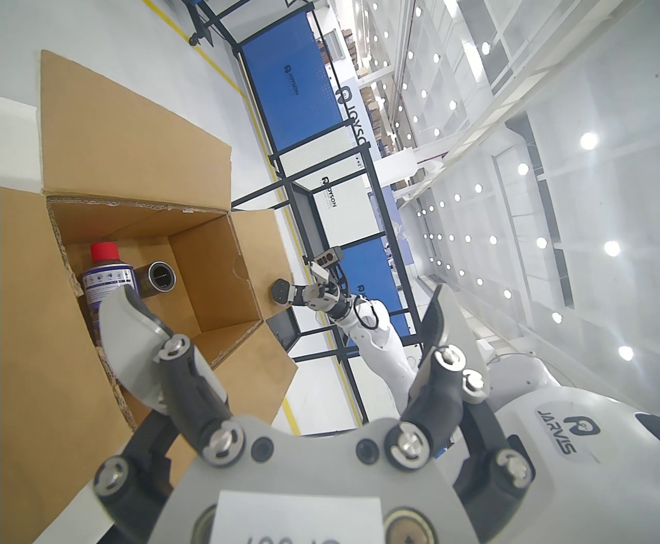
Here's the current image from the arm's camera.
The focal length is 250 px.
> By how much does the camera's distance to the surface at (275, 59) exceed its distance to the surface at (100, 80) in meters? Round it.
2.8 metres
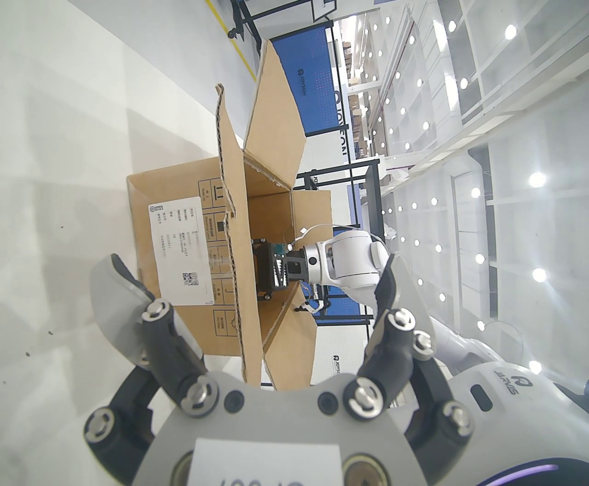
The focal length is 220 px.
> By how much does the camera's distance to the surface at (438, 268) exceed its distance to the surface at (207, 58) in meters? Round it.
3.4 metres
